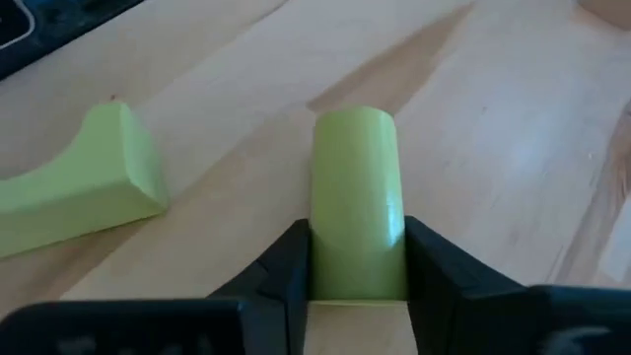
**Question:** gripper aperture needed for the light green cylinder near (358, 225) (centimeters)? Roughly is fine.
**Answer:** 3

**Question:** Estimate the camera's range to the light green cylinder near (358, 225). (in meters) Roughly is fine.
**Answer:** 0.09

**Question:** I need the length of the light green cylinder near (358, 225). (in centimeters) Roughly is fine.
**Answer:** 6

